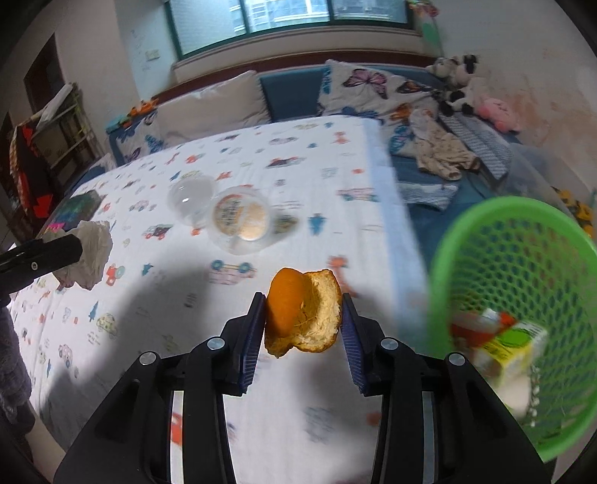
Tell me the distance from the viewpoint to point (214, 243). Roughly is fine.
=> 25 centimeters
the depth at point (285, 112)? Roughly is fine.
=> 107 centimeters
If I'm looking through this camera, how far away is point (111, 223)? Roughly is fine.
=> 34 centimeters
